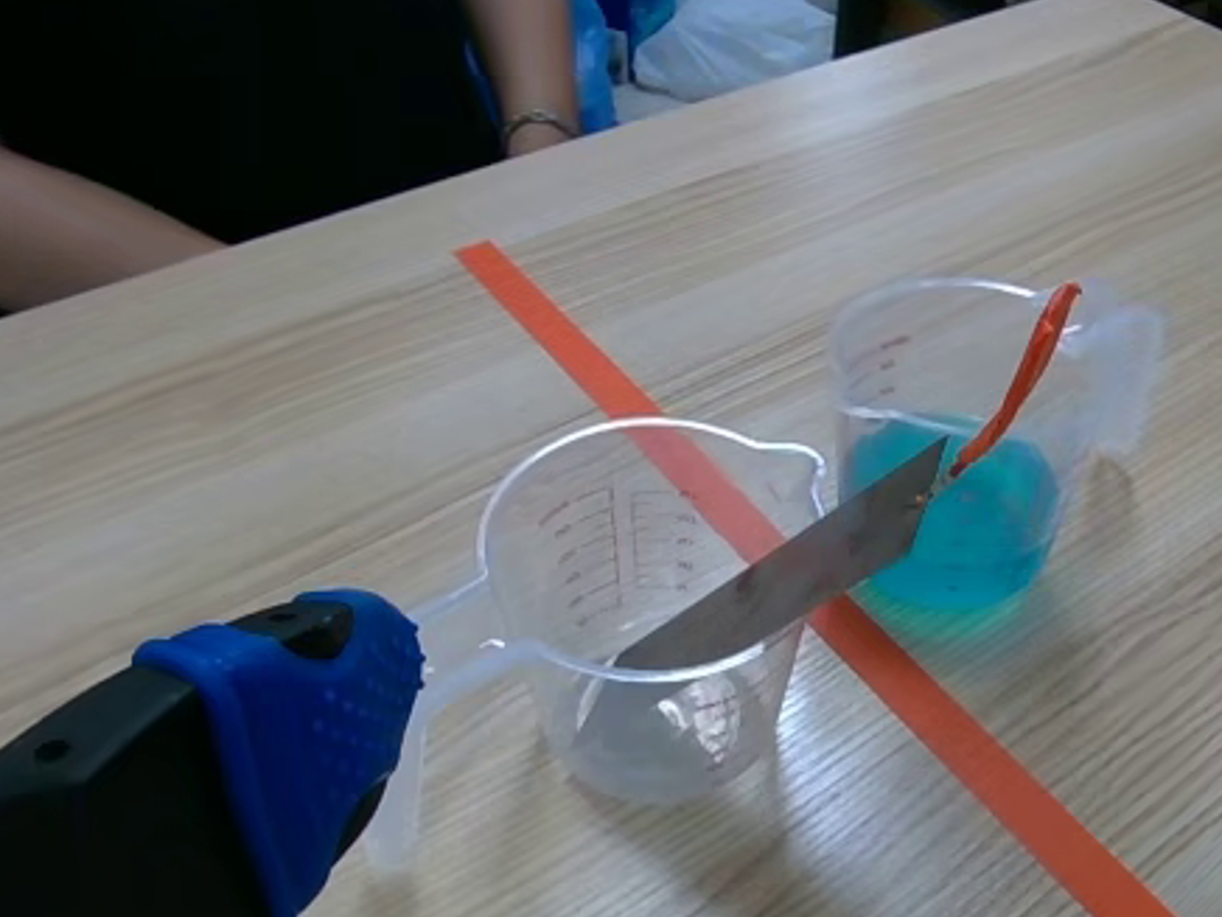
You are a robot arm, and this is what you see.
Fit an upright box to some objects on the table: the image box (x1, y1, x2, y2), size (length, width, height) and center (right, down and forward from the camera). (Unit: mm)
- clear plastic measuring cup: [367, 418, 824, 867], [135, 91, 86], [-5, 54, 329] mm

